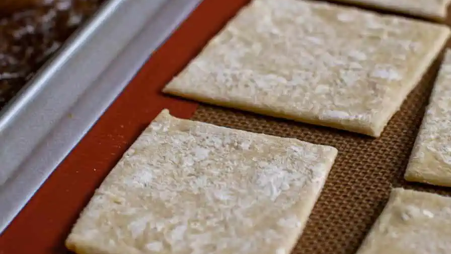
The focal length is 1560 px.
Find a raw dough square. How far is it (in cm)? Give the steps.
Pixel: (314, 62)
Opposite edges: (167, 86), (434, 59)
Size in the image = sqrt((434 - 167)^2 + (86 - 59)^2) = 268 px
True size: about 9.8 cm
Depth = focal length * true size / size in the image = 1560 * 9.8 / 268 = 57.0 cm
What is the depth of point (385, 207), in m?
0.51
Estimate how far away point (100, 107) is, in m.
0.56
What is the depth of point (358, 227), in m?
0.51
